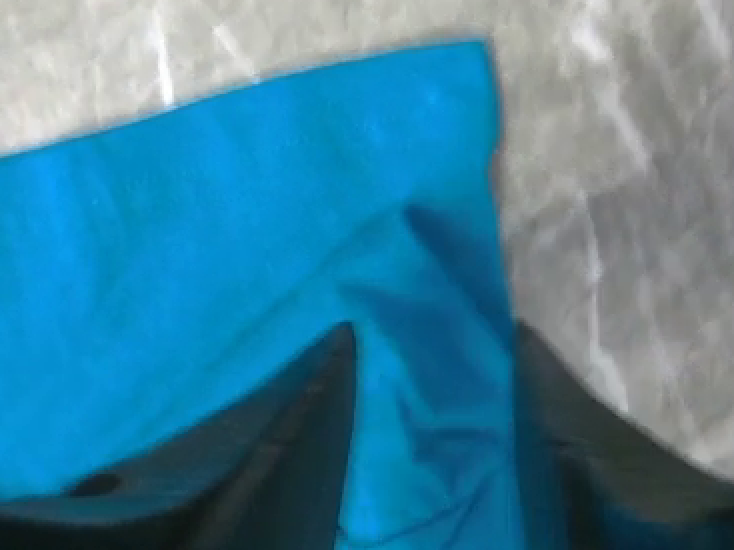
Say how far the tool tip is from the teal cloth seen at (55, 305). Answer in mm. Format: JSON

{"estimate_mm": 108}

